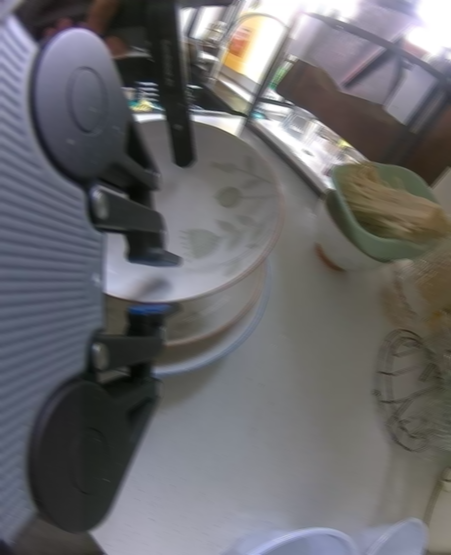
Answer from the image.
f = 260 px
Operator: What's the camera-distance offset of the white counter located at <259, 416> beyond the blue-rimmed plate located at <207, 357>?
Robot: 1.0 inches
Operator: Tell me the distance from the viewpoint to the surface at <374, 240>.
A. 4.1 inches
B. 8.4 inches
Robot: B.
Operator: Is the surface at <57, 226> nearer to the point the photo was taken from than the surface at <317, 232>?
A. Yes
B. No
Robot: A.
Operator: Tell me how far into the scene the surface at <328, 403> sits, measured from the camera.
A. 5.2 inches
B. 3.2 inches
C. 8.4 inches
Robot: C.
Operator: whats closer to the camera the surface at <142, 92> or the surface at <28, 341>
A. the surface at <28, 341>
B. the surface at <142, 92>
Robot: A.
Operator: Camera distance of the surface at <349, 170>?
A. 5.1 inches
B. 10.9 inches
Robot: B.
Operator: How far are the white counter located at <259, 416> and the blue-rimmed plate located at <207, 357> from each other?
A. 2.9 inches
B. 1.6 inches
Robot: A.
